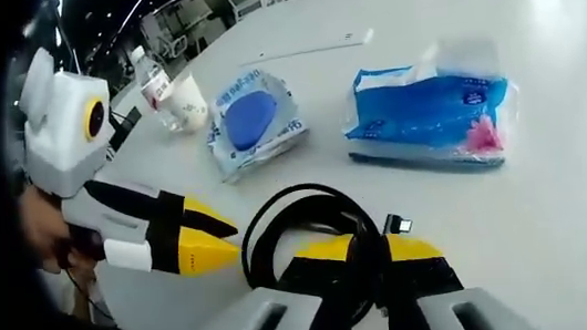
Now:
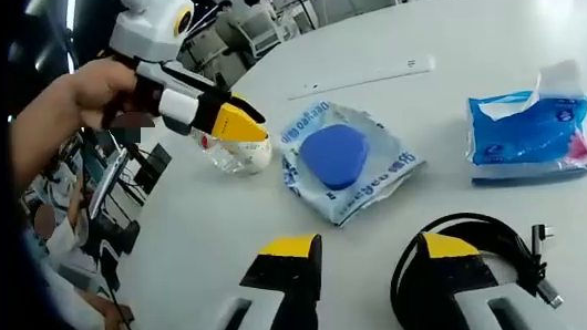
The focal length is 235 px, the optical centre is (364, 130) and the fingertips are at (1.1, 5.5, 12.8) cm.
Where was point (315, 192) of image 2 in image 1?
[224, 151]
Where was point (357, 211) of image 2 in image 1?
[239, 170]
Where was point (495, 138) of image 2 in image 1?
[379, 113]
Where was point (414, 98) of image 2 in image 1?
[335, 69]
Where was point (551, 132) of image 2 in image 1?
[449, 114]
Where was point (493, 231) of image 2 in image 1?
[337, 207]
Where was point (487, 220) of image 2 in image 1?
[334, 194]
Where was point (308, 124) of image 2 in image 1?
[239, 90]
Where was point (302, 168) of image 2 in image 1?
[224, 130]
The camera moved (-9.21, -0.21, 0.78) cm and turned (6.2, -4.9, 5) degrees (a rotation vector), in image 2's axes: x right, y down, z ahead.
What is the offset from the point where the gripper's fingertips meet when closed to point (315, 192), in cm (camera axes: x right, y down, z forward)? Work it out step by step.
Same point in image 1: (224, 151)
Lens distortion: too large to triangulate
Depth: about 25.1 cm
Right of the camera: about -5.5 cm
Down from the camera: about 6.9 cm
Offset = (right, down, depth) - fingertips = (-5.5, 6.9, 25.1) - (1.1, 5.5, 12.8) = (-6.6, 1.4, 12.3) cm
Is that point where the fingertips would close? no
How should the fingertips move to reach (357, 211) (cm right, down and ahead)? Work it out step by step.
Same point in image 1: (239, 170)
Lens distortion: too large to triangulate
Depth: about 19.6 cm
Right of the camera: about -0.6 cm
Down from the camera: about 7.1 cm
Offset = (right, down, depth) - fingertips = (-0.6, 7.1, 19.6) - (1.1, 5.5, 12.8) = (-1.7, 1.6, 6.8) cm
Is that point where the fingertips would close? no
